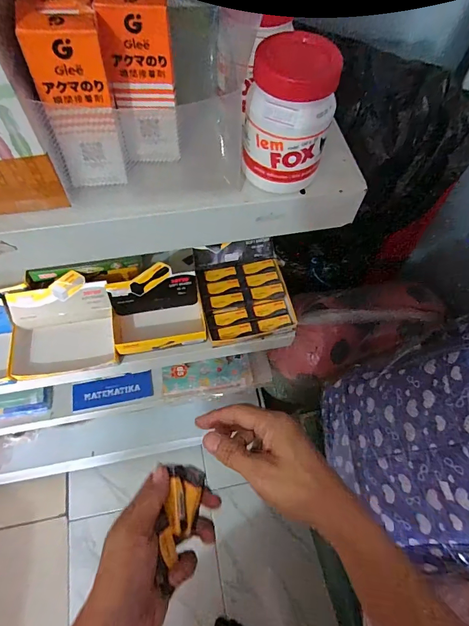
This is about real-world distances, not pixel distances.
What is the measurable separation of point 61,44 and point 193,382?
2.044 ft

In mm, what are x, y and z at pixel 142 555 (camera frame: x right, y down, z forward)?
(-76, 201, 306)

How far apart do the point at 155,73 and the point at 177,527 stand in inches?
14.67

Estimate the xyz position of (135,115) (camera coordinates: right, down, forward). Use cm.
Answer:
(-6.8, -13.6, 25.4)

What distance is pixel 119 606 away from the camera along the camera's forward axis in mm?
286

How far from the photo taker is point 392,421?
0.512 m

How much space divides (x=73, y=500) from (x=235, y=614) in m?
0.547

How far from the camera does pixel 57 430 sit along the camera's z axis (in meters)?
0.935

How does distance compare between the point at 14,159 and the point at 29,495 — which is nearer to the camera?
the point at 14,159

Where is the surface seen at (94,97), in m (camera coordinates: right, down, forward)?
(-0.083, -0.128, 0.219)

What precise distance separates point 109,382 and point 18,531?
0.672 m

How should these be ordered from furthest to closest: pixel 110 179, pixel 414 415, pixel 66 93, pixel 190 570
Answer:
pixel 414 415 → pixel 190 570 → pixel 110 179 → pixel 66 93

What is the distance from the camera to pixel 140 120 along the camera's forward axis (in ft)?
0.844

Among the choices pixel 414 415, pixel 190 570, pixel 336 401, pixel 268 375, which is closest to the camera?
pixel 190 570

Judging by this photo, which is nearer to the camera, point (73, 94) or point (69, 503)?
point (73, 94)

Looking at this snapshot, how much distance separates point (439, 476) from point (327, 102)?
0.440 metres

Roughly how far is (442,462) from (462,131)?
18.66 inches

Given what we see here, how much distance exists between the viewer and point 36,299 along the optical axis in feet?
1.661

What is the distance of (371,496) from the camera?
53.7cm

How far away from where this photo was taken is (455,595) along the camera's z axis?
1.535 ft

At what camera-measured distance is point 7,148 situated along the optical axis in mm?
219

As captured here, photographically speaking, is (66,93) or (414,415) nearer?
(66,93)

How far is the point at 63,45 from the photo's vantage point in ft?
0.630
